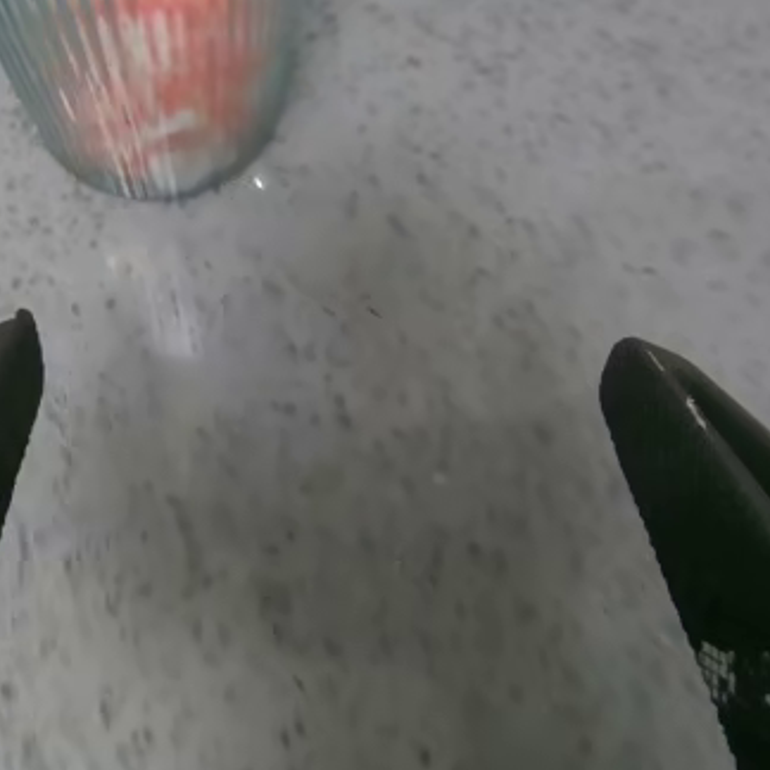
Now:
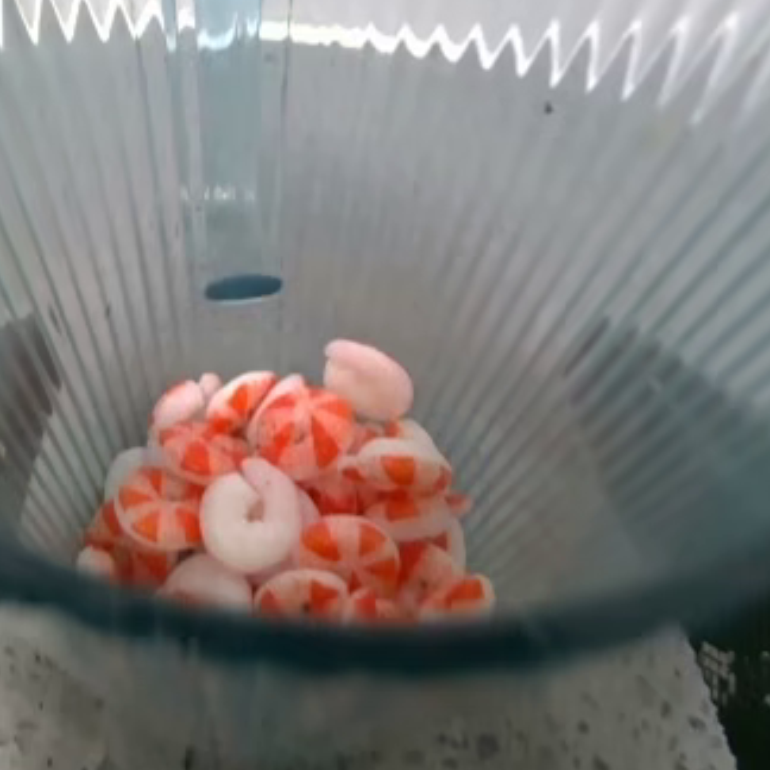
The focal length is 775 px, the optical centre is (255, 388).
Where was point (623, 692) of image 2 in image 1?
[385, 138]
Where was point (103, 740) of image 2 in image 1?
[71, 175]
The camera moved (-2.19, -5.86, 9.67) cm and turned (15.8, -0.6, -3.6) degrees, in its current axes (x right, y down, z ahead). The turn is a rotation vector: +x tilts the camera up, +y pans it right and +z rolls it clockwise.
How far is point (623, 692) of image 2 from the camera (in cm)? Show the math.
Same point in image 1: (385, 138)
Lens distortion: small
With the camera's turn undone = (385, 138) rotated by (-15.8, 0.6, 3.6) degrees = (395, 368)
Shift in y = 368 - 692 = -324 px
Pixels from centre = 368 - 388 = -20 px
Depth = (focal length * move down - pixels from centre * move ahead) / shift = (775 * (-5.86) - (-20) * 9.67) / (-324) = (-4541.5 - (-193.4)) / (-324) = -4348.1 / (-324) = 13.4 cm
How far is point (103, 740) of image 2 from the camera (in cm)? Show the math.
Same point in image 1: (71, 175)
Lens distortion: small
With the camera's turn undone = (71, 175) rotated by (-15.8, 0.6, 3.6) degrees = (93, 384)
Shift in y = 384 - 740 = -356 px
Pixels from centre = 384 - 388 = -4 px
Depth = (focal length * move down - pixels from centre * move ahead) / shift = (775 * (-5.86) - (-4) * 9.67) / (-356) = (-4541.5 - (-38.68)) / (-356) = -4502.82 / (-356) = 12.6 cm
